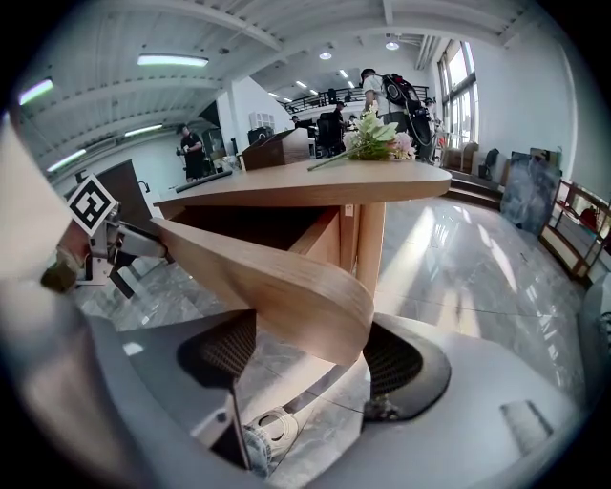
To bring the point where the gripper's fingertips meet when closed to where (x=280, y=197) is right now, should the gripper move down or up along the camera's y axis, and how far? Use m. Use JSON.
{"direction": "up", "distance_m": 0.086}

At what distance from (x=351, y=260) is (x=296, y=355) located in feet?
1.21

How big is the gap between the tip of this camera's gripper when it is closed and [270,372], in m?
0.39

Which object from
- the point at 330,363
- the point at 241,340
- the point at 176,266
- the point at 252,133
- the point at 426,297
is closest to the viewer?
the point at 241,340

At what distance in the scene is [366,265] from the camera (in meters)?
0.18

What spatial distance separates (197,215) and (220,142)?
5.09 meters

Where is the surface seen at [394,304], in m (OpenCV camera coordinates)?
(0.306, 0.221, 0.441)

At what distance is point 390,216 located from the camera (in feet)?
3.27

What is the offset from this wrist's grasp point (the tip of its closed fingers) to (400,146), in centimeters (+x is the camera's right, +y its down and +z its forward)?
(19.6, -24.9, 12.7)

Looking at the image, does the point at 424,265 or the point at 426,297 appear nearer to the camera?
the point at 426,297

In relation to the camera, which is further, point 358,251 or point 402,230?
point 402,230

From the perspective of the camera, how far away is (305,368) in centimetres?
32.2

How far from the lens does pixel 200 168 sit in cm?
279.4

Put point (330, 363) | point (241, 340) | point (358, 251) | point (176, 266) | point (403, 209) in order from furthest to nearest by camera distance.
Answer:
point (403, 209) → point (176, 266) → point (330, 363) → point (358, 251) → point (241, 340)

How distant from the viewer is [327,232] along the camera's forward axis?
0.13 metres

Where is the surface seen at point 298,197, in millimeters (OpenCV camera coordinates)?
(-7, -32, 99)

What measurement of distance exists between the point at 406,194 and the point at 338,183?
5.2 cm

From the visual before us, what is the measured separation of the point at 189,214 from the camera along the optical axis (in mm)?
226

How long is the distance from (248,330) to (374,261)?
0.16 meters

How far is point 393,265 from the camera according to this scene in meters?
0.59

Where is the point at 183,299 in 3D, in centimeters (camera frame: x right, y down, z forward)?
(-60.8, 28.2, 54.4)

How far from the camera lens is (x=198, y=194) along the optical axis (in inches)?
6.57

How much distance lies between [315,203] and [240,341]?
0.324 feet

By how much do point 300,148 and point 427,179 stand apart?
0.44 meters

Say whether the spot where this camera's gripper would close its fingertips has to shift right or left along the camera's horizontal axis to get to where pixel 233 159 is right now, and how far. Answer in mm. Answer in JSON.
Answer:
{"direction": "left", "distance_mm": 1810}

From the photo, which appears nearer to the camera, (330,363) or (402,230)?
(330,363)

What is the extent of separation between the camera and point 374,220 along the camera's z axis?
15.0cm
